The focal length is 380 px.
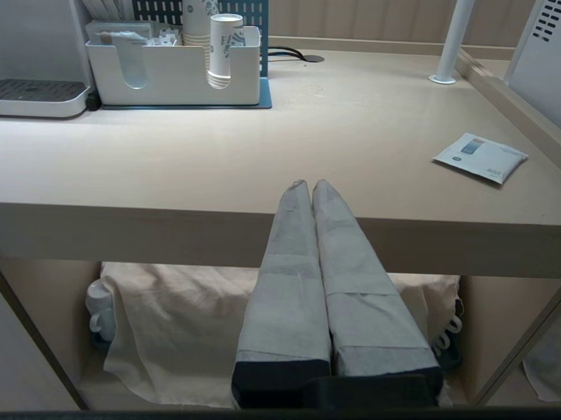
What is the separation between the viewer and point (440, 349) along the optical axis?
0.817m

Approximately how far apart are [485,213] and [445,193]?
2.14 inches

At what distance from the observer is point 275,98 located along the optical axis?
0.725m

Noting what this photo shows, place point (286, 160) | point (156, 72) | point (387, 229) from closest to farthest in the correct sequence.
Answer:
point (387, 229) → point (286, 160) → point (156, 72)

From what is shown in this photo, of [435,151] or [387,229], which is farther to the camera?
[435,151]

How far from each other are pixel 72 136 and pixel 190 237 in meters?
0.277

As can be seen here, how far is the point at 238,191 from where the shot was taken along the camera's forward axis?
485mm

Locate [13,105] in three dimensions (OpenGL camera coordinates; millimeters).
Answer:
(-436, 171, -613)

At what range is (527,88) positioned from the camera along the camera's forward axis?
711 millimetres

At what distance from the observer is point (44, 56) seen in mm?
655

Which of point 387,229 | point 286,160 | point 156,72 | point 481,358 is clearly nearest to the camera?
point 387,229

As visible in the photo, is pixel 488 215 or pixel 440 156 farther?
pixel 440 156

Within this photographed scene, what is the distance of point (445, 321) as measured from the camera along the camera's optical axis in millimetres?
771

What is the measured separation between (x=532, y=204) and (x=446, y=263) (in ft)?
0.428

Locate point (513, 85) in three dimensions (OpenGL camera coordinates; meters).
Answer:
(0.460, 0.246, -0.754)

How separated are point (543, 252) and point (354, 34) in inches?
28.85

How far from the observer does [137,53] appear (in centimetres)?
61.9

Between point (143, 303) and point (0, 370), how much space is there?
0.916 ft

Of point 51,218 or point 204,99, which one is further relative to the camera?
point 204,99

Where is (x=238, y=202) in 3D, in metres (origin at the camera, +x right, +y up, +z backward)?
(-0.053, 0.010, -0.466)

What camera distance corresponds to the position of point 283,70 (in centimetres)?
85.4

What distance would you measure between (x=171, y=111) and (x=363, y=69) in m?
0.464

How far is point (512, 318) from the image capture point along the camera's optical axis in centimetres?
65.5
